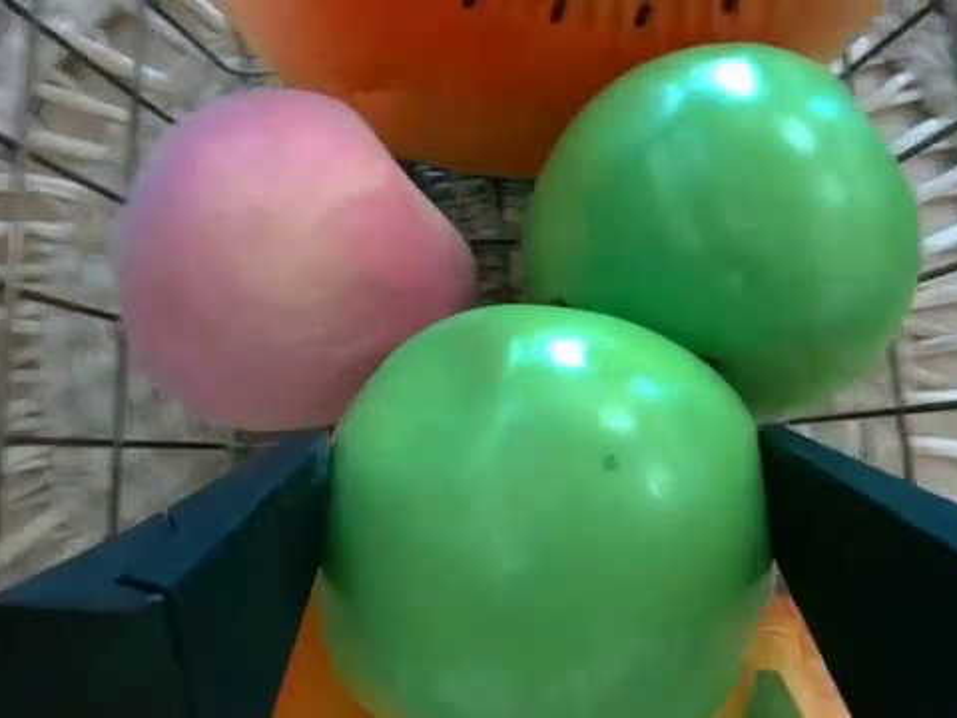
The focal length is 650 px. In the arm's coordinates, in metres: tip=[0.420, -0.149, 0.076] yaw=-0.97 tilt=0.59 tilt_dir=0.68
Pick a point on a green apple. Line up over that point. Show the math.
Green apple: pixel (543, 509)
Where the gripper would land: (564, 471)
Error right in the picture ≈ -0.004 m
Error up in the picture ≈ -0.007 m
Picture right, in the arm's axes = (cos(yaw), sin(yaw)) = (cos(-0.97), sin(-0.97)) = (0.565, -0.825)
Picture up, in the arm's axes = (-sin(yaw), cos(yaw)) = (0.825, 0.565)
Move = error right · picture right + error up · picture up = -0.004 · (0.565, -0.825) + (-0.007) · (0.825, 0.565) = (-0.008, -0.001) m
New position = tip + move = (0.420, -0.149) + (-0.008, -0.001) = (0.412, -0.150) m
Length of the move = √((-0.008)² + (-0.001)²) = 0.008 m
Lined up before moving (within 0.02 m)? 0.008 < 0.02, so yes
